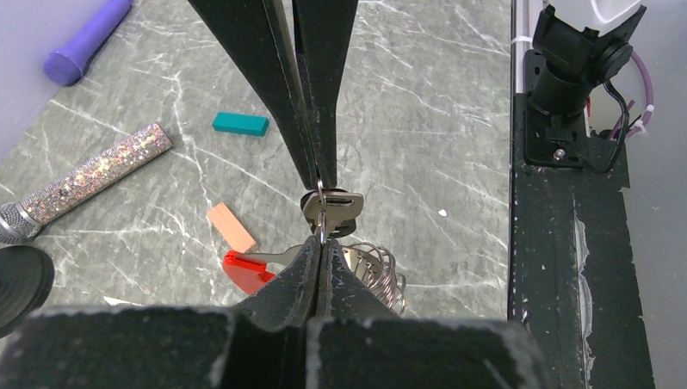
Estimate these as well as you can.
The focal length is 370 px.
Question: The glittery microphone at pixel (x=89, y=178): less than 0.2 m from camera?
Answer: No

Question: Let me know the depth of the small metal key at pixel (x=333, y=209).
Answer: Around 0.144 m.

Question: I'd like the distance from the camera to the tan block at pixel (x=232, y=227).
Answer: Around 0.429 m.

